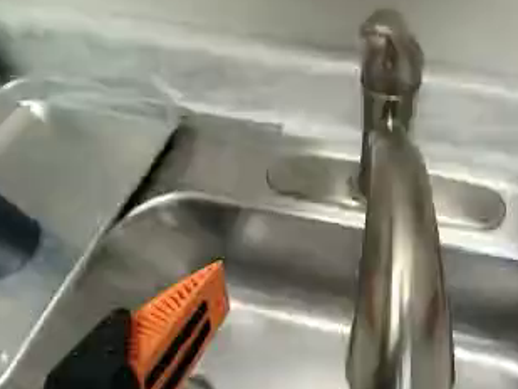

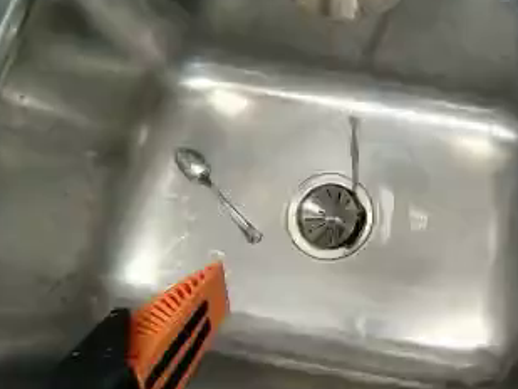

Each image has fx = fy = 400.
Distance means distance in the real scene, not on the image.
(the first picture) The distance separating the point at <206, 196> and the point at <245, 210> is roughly 4.5 centimetres.
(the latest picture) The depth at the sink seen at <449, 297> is 45.2 centimetres.
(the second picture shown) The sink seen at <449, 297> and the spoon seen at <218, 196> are 32.4 centimetres apart.
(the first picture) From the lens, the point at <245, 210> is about 45.7 centimetres away.
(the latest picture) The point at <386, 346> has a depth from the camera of 45.8 centimetres.
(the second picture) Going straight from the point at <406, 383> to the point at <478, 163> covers 28.1 centimetres.
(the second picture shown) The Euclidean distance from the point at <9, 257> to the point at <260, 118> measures 29.8 centimetres.
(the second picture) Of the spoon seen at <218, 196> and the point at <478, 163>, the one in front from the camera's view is the point at <478, 163>.
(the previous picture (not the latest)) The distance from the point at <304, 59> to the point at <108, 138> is 25.5 centimetres.
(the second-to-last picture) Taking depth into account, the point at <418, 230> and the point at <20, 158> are 50.8 centimetres apart.
